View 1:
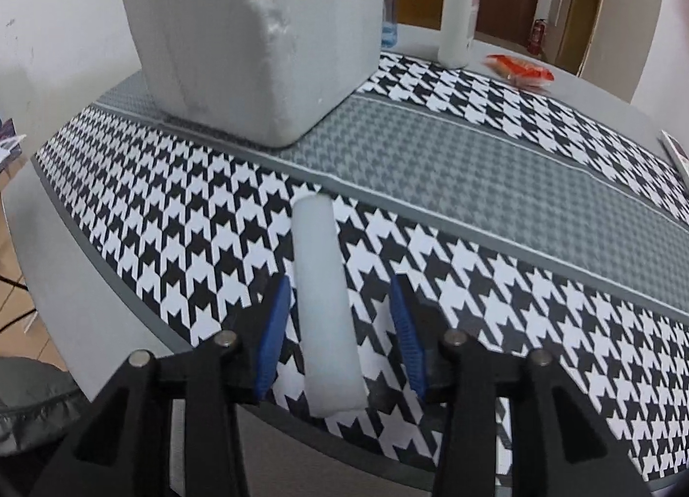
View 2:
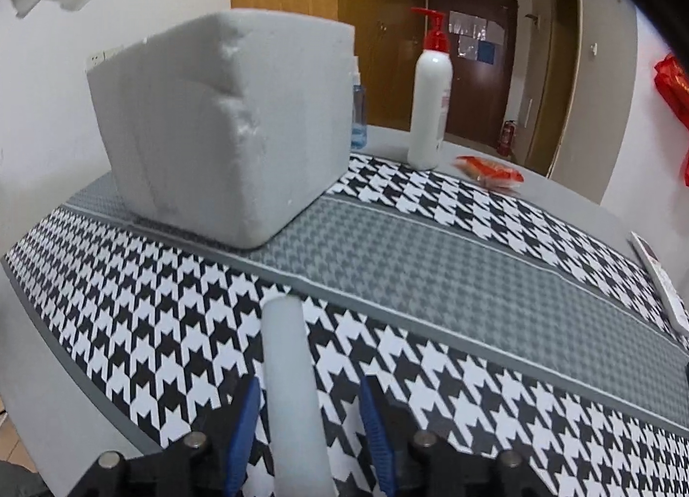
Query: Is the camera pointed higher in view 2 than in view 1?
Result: yes
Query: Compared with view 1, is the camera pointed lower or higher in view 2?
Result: higher
